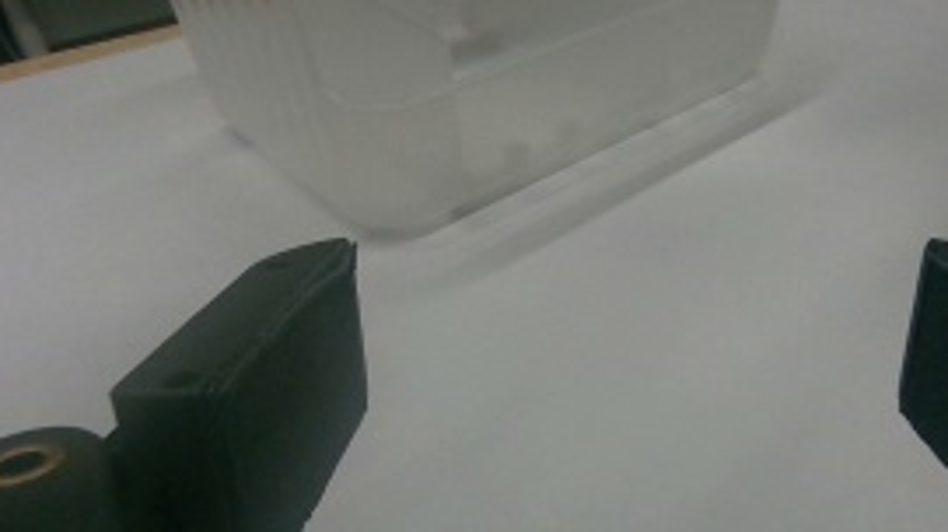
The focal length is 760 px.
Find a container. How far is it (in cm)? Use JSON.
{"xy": [372, 113], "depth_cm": 22.2}
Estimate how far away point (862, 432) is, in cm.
19.2
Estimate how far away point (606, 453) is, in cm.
18.5
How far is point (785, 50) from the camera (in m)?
0.391
